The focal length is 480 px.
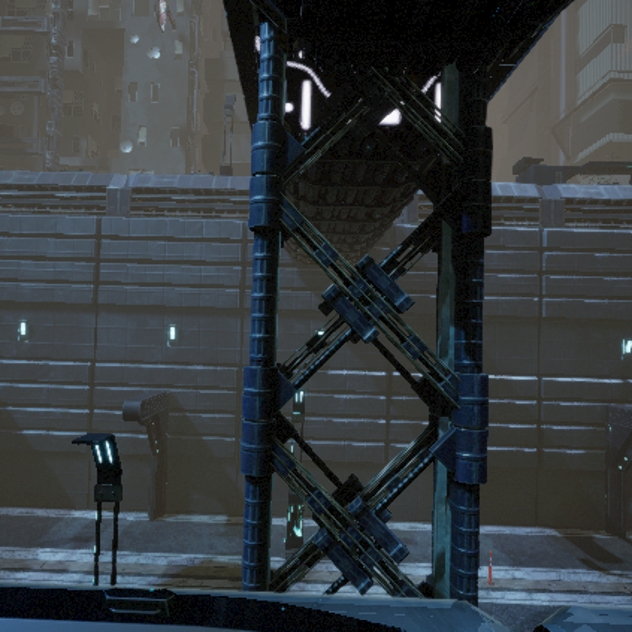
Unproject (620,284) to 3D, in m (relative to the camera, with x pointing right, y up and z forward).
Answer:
(12.11, 1.23, 19.91)

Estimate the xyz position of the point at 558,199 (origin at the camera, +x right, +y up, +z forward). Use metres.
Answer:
(9.91, 4.78, 20.46)

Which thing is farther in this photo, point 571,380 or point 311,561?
point 571,380

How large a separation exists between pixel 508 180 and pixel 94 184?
5249 centimetres

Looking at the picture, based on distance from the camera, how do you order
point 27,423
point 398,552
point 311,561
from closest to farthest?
point 398,552 < point 311,561 < point 27,423

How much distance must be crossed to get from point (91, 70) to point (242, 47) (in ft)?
107

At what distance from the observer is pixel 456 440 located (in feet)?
19.2

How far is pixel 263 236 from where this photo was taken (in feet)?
19.3

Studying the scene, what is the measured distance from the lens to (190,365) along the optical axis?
1942 cm

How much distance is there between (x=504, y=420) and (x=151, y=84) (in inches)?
1196

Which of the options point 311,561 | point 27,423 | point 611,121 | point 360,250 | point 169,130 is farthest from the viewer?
point 611,121

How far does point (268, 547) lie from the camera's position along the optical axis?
19.5 feet

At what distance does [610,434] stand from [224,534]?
15196 millimetres

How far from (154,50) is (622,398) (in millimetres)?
34047

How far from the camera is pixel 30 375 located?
18691 mm

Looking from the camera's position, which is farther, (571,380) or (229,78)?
(229,78)

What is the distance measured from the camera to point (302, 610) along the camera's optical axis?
10.5ft

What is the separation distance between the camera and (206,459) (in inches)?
748

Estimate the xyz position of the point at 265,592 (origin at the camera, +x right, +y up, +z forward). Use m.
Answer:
(-0.64, -3.39, 5.76)

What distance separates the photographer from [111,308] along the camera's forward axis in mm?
19191

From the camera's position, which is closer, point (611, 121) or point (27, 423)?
point (27, 423)

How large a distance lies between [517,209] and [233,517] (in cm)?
1716

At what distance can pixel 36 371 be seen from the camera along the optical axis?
18.7 meters
